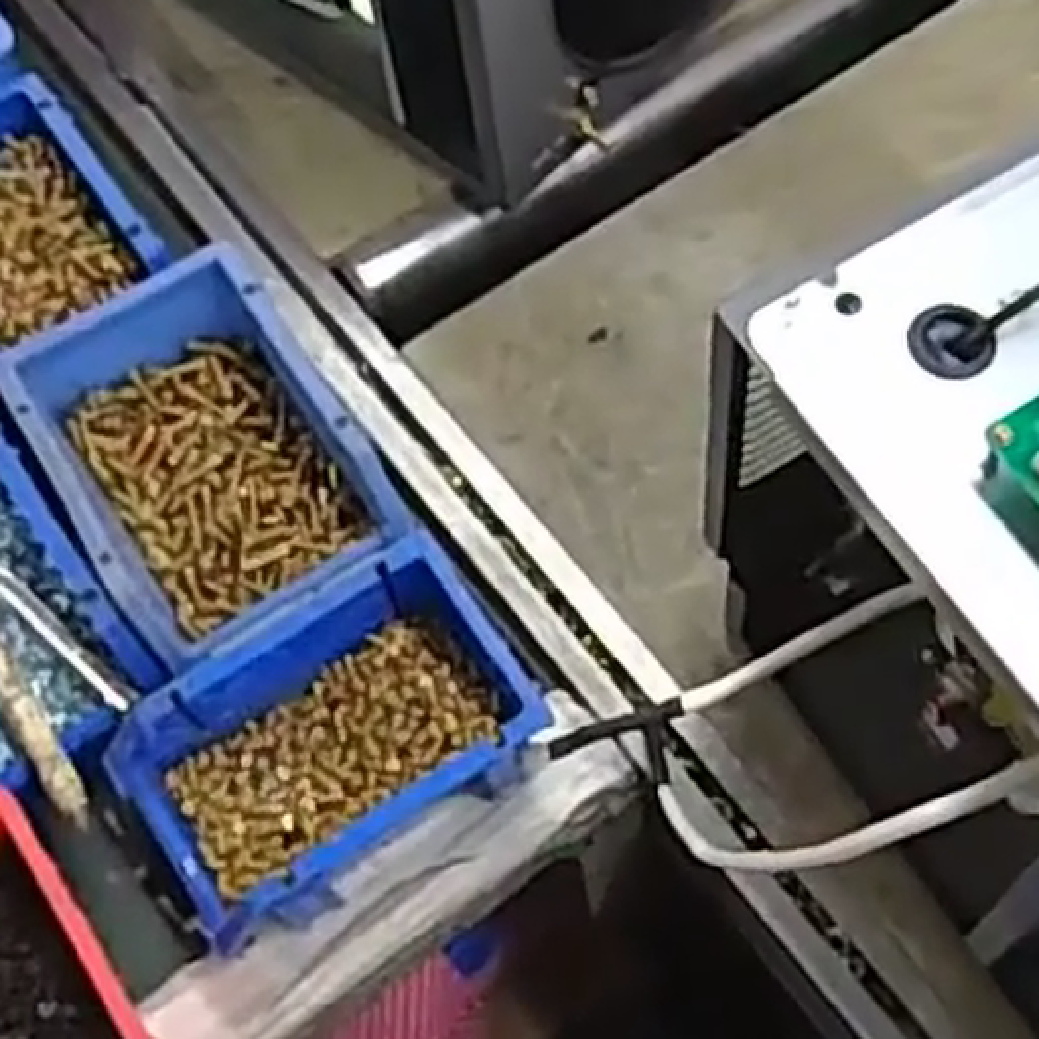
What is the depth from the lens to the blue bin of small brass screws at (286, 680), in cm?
63.2
